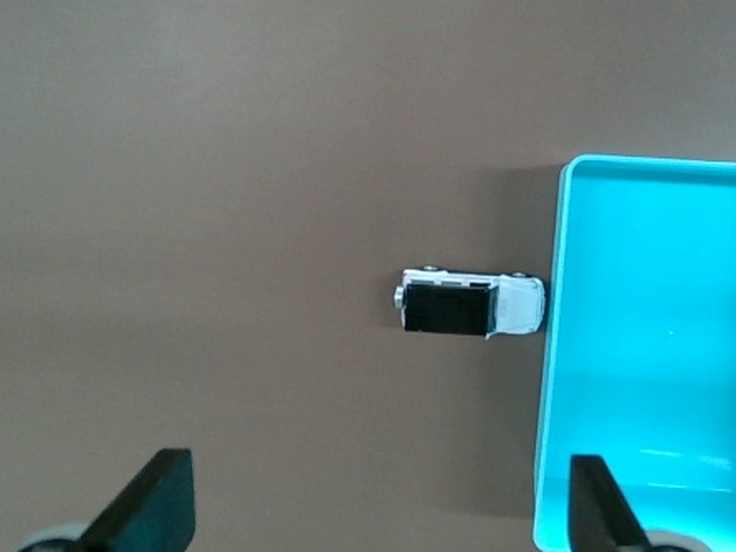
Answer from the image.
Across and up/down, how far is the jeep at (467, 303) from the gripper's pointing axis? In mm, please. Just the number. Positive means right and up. [47, -43]
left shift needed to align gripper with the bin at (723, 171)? Nope
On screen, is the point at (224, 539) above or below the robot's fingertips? Below
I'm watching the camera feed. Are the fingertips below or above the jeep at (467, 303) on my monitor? Below
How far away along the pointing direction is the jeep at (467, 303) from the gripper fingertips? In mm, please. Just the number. 372
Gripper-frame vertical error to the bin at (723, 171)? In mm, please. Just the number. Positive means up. 68
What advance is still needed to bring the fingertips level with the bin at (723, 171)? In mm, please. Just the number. 342
